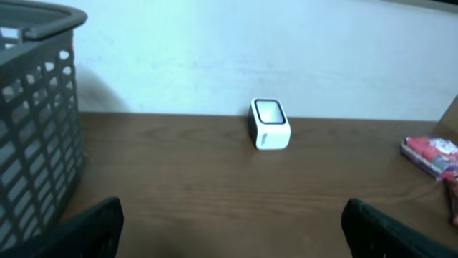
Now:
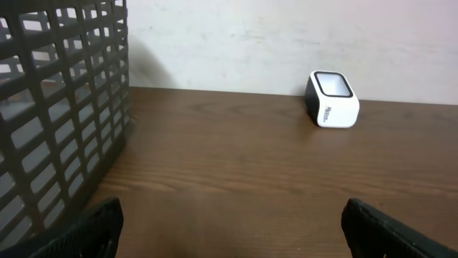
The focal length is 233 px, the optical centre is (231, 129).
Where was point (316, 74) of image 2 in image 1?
[256, 101]
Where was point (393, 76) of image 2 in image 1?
[323, 98]
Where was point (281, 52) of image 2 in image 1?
[226, 79]
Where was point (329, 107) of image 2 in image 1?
[266, 134]
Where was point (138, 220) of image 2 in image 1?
hidden
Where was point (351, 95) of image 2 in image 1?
[284, 122]
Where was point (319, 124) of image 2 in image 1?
[258, 147]
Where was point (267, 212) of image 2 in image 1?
[207, 238]
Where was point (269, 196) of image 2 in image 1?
[210, 223]
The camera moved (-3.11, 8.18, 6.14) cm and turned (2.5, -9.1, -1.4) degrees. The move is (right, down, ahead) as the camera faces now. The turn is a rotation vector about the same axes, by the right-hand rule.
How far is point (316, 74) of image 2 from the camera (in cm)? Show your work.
In image 1: (256, 101)
Lens distortion: small
With the camera's turn undone = (256, 101) rotated by (-2.5, 9.1, 1.4) degrees = (295, 112)
Disparity in y = 112 - 74 = 38 px
Pixels from centre = 112 - 129 = -17 px
Depth = (focal length · move down - pixels from centre · move ahead) / disparity = (233 · 8.18 - (-17) · 6.14) / 38 = (1905.94 - (-104.38)) / 38 = 2010.32 / 38 = 52.9 cm
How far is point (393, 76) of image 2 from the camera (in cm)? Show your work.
In image 1: (323, 98)
Lens distortion: small
With the camera's turn undone = (323, 98) rotated by (-2.5, 9.1, 1.4) degrees = (369, 109)
Disparity in y = 109 - 76 = 33 px
Pixels from centre = 109 - 129 = -20 px
Depth = (focal length · move down - pixels from centre · move ahead) / disparity = (233 · 8.18 - (-20) · 6.14) / 33 = (1905.94 - (-122.8)) / 33 = 2028.74 / 33 = 61.5 cm
